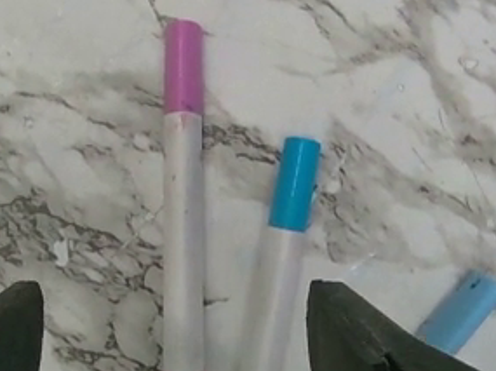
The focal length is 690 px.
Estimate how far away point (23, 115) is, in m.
0.237
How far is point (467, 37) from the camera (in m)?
0.230
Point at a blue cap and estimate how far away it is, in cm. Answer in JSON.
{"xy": [291, 209], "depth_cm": 22.3}
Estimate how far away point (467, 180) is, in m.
0.230
